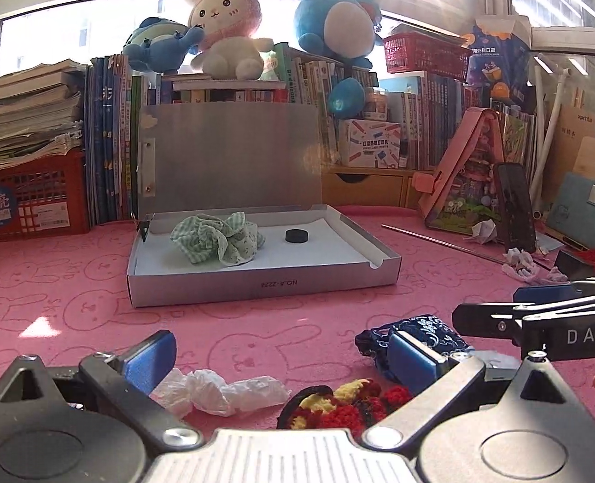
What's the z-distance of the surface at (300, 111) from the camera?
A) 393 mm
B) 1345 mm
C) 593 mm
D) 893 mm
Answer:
C) 593 mm
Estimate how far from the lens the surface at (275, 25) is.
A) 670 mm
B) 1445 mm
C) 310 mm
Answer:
A) 670 mm
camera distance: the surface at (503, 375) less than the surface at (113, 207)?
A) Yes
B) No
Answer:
A) Yes
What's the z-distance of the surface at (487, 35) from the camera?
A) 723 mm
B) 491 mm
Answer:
A) 723 mm
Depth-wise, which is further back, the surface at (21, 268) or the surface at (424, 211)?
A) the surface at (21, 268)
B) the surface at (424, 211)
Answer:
B) the surface at (424, 211)
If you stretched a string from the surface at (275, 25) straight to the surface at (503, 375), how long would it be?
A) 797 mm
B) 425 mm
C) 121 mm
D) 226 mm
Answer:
A) 797 mm
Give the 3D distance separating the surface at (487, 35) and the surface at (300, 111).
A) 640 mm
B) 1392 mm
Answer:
A) 640 mm
